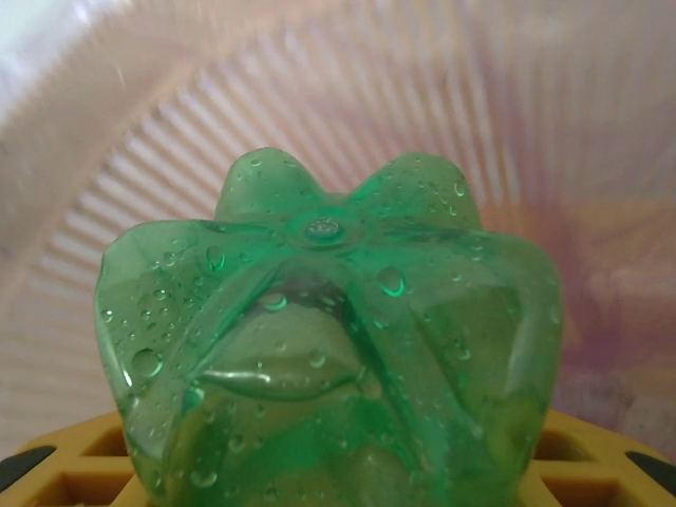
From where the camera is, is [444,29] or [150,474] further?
[444,29]

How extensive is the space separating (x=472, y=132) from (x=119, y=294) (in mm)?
275

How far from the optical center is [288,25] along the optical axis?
0.778 ft

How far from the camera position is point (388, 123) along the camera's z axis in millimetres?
292

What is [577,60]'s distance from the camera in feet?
0.782

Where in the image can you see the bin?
(189,157)

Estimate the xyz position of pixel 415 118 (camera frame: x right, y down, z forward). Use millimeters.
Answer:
(55, -91, 286)

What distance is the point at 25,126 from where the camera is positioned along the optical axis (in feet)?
1.096

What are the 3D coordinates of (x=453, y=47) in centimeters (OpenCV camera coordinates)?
(6.8, -11.8, 24.0)

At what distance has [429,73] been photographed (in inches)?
10.11

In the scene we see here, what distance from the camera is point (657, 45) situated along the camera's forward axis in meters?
0.226

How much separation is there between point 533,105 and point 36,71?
1.092ft

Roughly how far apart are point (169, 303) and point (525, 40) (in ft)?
0.810

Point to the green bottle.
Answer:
(326, 349)

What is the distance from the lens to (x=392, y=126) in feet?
0.964

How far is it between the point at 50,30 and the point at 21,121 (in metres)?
0.115

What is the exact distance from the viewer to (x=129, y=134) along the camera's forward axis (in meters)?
0.332
